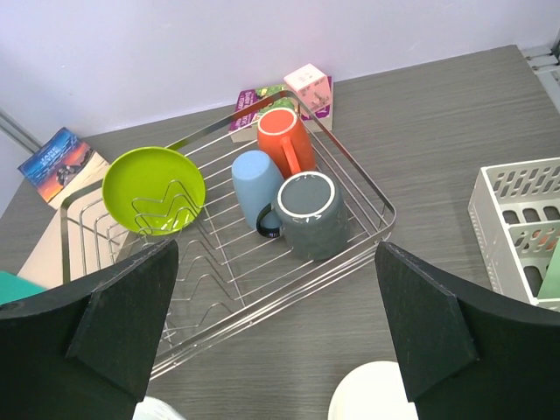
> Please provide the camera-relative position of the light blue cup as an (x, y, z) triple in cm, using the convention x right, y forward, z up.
(-3.0, 42.9, 3.8)
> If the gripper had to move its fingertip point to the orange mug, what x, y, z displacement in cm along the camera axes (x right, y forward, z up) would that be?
(0.5, 31.5, 11.8)
